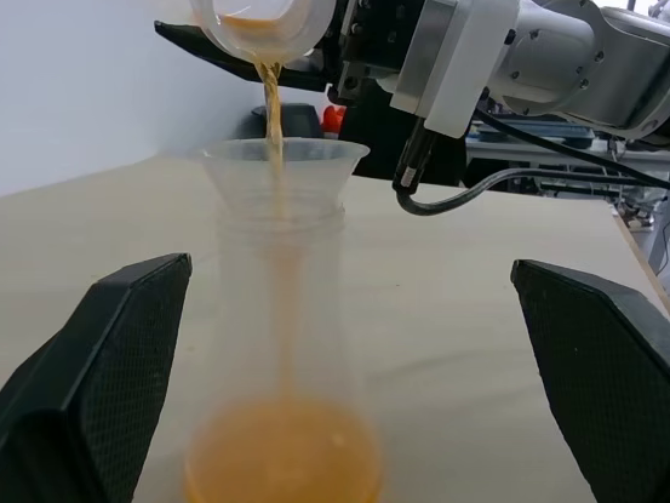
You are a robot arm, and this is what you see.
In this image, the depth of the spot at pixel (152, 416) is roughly 8cm.
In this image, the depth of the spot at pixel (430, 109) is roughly 18cm.
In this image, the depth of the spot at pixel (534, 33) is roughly 20cm.
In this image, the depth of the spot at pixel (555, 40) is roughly 21cm.
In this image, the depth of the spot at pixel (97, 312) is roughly 7cm.
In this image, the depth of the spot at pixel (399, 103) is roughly 19cm.
